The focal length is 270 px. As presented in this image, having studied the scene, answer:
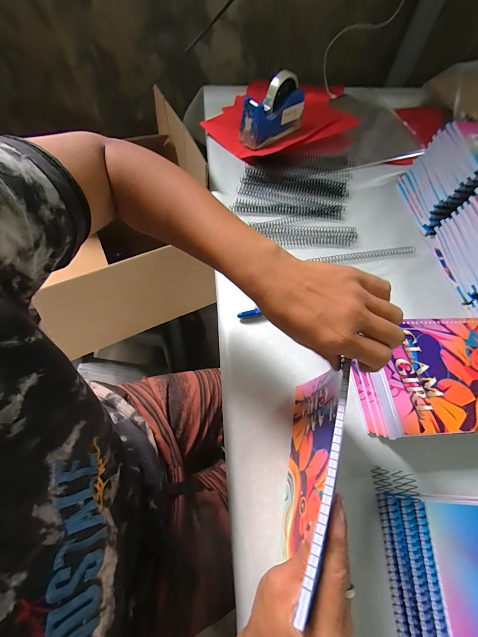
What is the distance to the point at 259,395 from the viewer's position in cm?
37.5

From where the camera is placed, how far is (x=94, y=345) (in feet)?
2.02

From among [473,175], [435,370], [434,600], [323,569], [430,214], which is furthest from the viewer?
[430,214]

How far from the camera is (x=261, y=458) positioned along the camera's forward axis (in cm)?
34.0

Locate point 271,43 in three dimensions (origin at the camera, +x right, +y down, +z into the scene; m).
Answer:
(0.095, -0.812, 0.809)

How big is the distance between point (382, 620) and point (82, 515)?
12.46 inches

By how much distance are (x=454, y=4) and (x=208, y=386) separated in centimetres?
110.4

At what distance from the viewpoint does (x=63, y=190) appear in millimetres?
202

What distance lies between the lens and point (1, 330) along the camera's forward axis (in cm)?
16.7

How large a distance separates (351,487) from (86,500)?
0.29 meters

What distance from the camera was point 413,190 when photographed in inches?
22.43

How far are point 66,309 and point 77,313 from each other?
22 millimetres

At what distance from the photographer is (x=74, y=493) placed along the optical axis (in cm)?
21.3

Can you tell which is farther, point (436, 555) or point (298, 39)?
point (298, 39)

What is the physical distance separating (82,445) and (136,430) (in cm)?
20.5

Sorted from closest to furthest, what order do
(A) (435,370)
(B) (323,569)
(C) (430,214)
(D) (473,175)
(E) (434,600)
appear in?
(B) (323,569) → (E) (434,600) → (A) (435,370) → (D) (473,175) → (C) (430,214)

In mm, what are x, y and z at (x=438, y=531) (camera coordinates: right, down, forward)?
(201, 214, 275)

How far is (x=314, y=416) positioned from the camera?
0.31 metres

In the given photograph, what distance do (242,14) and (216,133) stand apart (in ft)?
1.14

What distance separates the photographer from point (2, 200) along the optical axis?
0.549 feet

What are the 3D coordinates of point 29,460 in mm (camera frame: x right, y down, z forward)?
(-141, 96, 184)

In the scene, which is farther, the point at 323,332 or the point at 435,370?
the point at 435,370

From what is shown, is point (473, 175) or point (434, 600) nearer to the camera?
point (434, 600)
